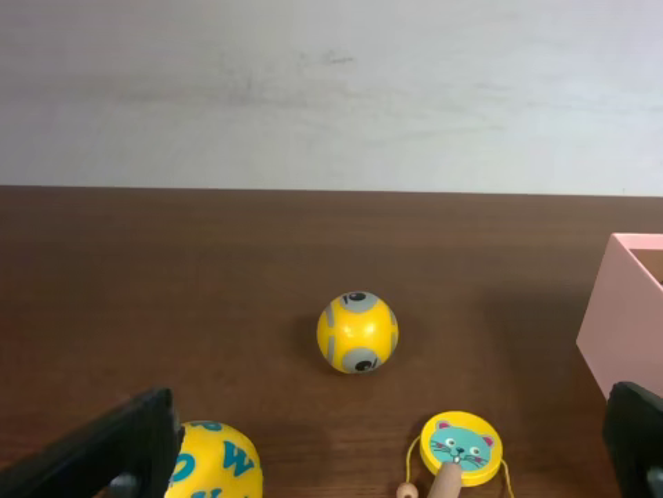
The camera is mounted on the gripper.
(1) What's the along-axis gap between the gripper tips and the lettered yellow ball near x=218, y=472?
Solution: roughly 2.5in
